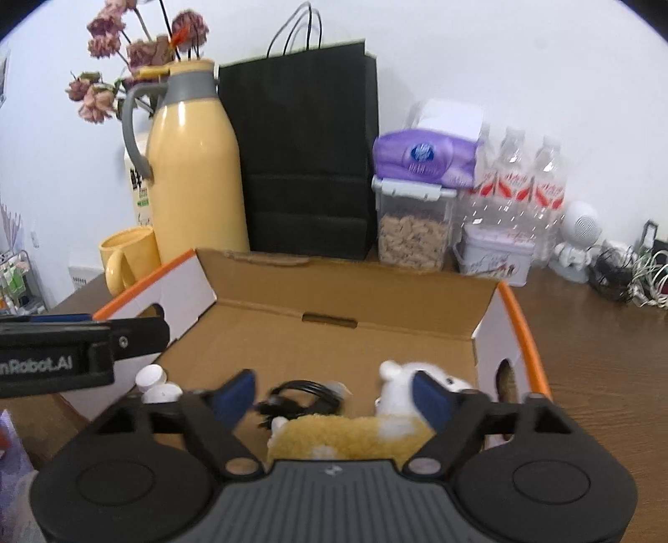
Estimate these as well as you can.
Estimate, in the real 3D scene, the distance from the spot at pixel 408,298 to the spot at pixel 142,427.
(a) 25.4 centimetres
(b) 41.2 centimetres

a

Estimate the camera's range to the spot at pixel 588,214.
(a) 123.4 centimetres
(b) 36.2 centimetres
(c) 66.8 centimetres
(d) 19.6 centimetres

b

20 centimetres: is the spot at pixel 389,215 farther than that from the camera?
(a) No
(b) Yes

b

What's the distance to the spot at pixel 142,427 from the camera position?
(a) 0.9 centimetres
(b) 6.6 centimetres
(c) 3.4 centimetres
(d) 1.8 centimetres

b

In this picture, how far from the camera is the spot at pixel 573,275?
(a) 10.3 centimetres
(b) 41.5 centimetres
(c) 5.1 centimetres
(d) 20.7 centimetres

b

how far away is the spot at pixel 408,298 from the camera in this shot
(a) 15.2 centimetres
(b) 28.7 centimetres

b

